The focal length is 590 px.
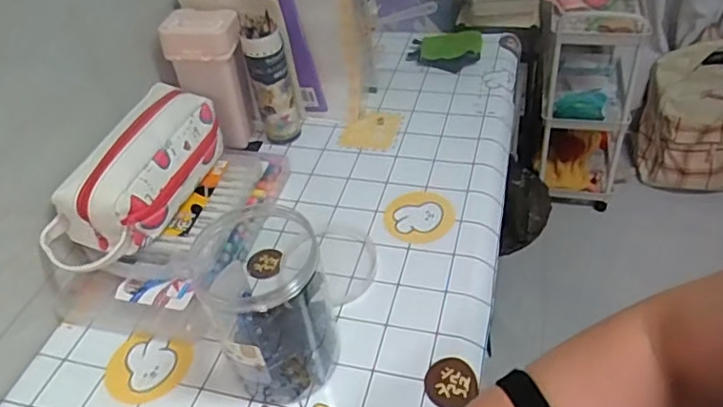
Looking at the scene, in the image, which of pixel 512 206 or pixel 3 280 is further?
pixel 512 206

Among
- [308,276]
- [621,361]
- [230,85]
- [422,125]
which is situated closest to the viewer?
[621,361]

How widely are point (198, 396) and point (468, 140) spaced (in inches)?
17.83

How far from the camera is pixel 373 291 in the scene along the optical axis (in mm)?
615

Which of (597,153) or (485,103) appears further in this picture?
(597,153)

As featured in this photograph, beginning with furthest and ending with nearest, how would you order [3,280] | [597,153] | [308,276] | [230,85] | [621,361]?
[597,153], [230,85], [3,280], [308,276], [621,361]

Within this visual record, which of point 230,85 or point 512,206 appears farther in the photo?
point 512,206

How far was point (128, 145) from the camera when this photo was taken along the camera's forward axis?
0.582 m

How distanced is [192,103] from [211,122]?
31 millimetres

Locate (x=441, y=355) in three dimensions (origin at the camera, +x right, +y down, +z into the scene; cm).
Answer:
(7.5, 14.0, 55.7)

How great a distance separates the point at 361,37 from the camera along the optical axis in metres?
0.803

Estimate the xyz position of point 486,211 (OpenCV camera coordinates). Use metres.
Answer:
(0.148, 0.009, 0.696)

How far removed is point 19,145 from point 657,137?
65.62 inches

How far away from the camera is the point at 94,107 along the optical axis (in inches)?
24.69

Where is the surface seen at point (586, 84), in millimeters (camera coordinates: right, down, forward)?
(665, -351, 1714)

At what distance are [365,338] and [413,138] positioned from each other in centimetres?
32.2

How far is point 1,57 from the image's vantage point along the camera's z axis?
1.696ft

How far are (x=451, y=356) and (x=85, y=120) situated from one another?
0.436m

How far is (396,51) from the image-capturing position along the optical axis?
0.992 m

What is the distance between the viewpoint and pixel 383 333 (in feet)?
1.887

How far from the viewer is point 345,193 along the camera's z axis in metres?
0.726

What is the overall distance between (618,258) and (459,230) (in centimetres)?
120.8

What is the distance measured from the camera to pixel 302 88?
2.672 ft
